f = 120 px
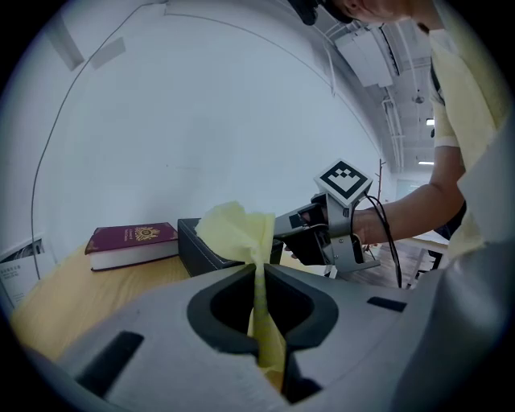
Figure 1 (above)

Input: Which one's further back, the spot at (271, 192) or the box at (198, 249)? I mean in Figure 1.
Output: the spot at (271, 192)
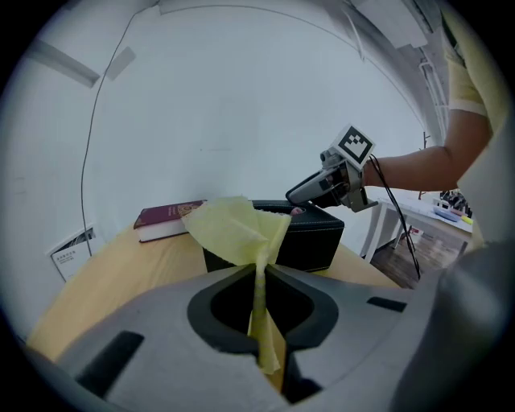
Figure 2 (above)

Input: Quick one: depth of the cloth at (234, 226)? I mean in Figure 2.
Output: 4 inches
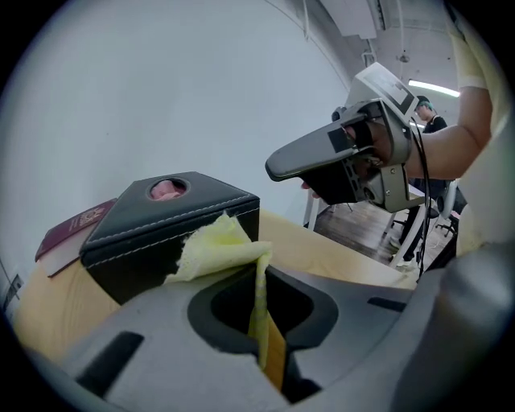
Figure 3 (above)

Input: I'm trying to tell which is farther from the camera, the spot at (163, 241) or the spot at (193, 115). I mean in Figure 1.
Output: the spot at (193, 115)
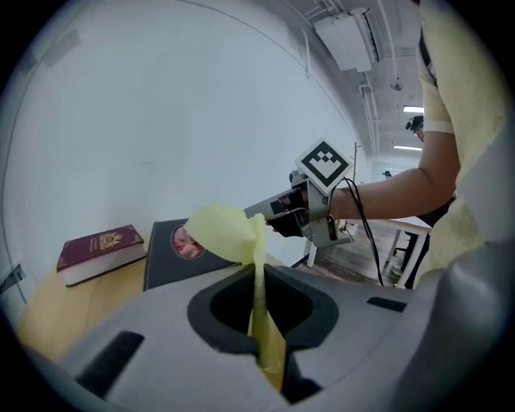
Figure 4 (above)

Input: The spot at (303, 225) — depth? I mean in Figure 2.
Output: 6 inches
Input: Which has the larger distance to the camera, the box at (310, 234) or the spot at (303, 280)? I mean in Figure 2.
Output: the box at (310, 234)
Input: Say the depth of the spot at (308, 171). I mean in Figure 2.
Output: 24 inches
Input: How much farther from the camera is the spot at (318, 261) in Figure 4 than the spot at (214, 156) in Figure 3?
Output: 32 inches
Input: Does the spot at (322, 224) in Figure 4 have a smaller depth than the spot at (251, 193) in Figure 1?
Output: yes
